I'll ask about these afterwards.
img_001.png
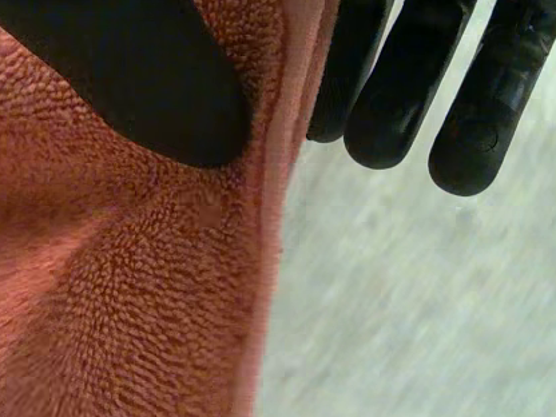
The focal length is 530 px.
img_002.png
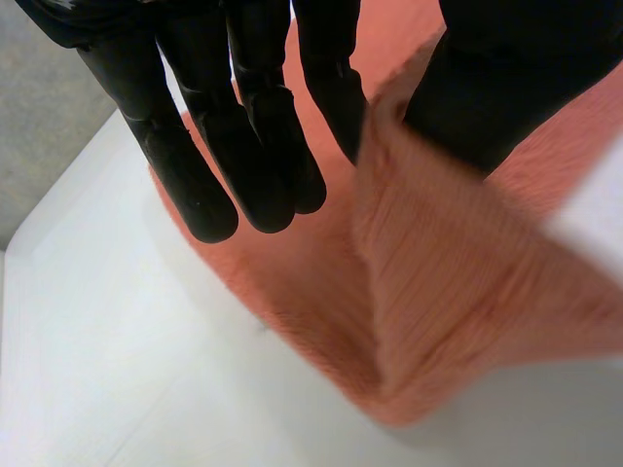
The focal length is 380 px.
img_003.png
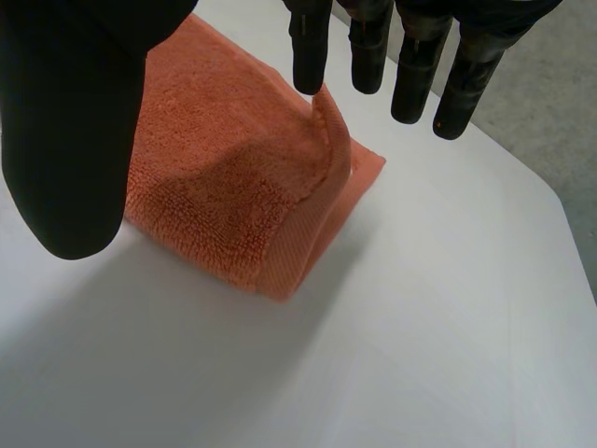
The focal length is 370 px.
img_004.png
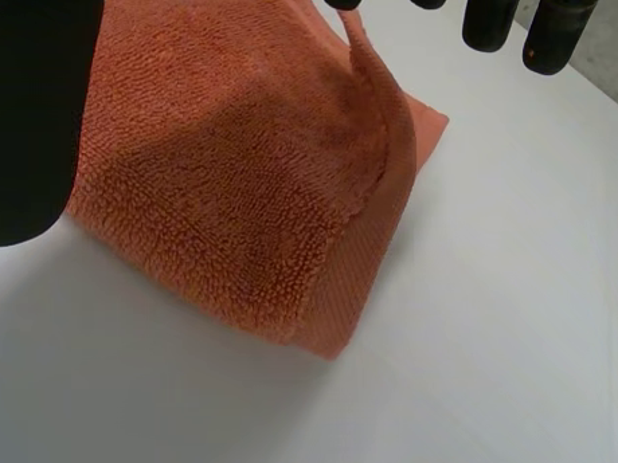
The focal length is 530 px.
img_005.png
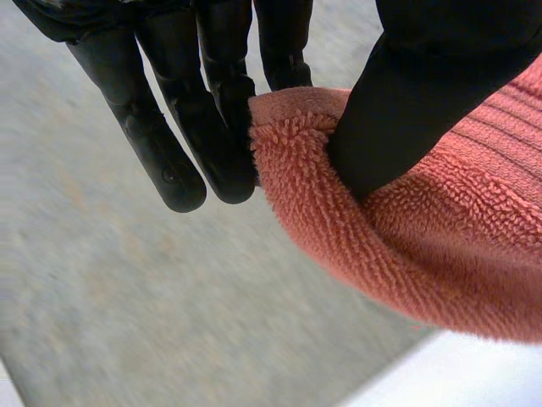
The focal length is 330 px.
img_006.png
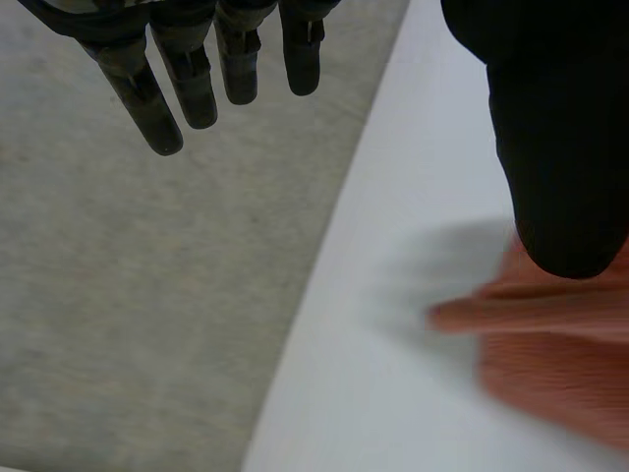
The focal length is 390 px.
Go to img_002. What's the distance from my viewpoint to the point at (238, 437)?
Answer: 8.6 inches, roughly.
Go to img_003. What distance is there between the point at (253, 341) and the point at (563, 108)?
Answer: Looks like 24.3 inches.
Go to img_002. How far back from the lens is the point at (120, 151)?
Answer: Estimated at 20.0 inches.
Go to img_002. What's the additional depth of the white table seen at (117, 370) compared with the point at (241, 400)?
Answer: I'd say 2.7 inches.
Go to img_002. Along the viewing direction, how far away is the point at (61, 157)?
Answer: The point at (61, 157) sits about 24.2 inches away.
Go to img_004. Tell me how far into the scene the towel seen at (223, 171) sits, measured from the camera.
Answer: Around 8.6 inches.
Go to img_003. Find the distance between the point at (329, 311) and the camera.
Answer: Estimated at 8.3 inches.
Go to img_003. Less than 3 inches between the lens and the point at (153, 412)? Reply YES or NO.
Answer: NO
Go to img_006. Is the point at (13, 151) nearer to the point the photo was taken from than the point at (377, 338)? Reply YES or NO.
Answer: NO
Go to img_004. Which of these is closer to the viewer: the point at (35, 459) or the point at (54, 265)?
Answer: The point at (35, 459) sits closer.
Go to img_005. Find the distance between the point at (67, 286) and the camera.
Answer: 22.9 inches or so.
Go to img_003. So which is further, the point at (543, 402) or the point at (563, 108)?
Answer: It's the point at (563, 108).
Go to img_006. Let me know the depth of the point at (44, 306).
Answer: Roughly 17.5 inches from the viewpoint.
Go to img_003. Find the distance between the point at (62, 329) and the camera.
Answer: Somewhere near 5.5 inches.
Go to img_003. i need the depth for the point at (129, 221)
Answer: The point at (129, 221) sits about 7.0 inches away.
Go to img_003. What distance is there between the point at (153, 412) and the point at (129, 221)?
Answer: Roughly 3.4 inches in a straight line.
